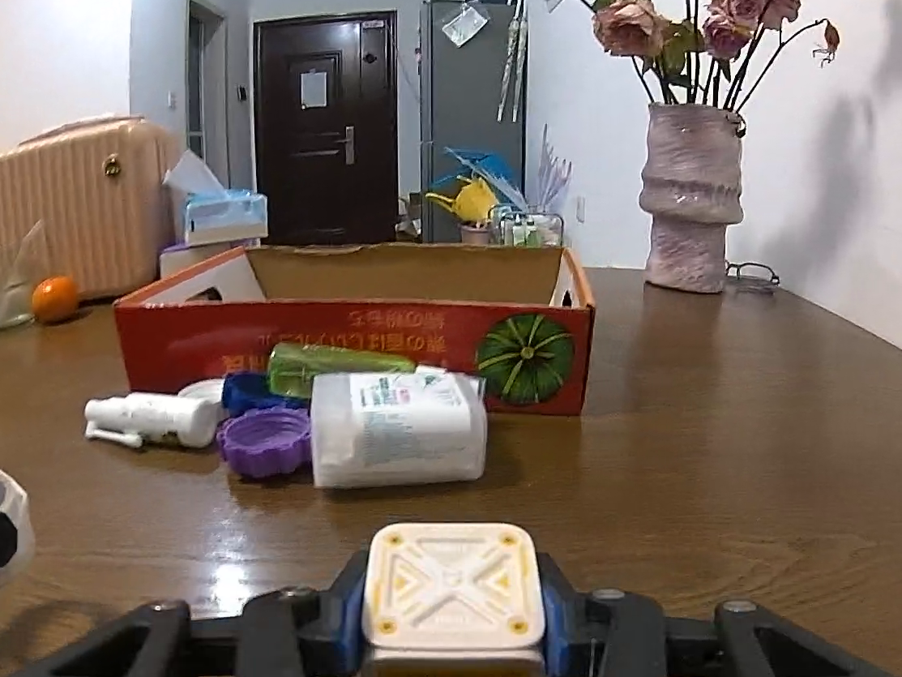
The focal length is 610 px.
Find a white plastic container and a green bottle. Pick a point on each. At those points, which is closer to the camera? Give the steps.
White plastic container: pixel (380, 429), depth: about 27.5 cm
Green bottle: pixel (295, 363), depth: about 34.6 cm
Comparison: 27.5 < 34.6
Closer to the camera: white plastic container
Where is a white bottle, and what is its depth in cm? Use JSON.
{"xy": [142, 418], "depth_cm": 32.6}
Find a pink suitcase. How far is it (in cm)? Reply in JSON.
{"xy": [87, 177], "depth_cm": 61.4}
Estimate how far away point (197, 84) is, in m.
3.333
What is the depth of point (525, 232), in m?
2.076
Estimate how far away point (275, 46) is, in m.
4.077
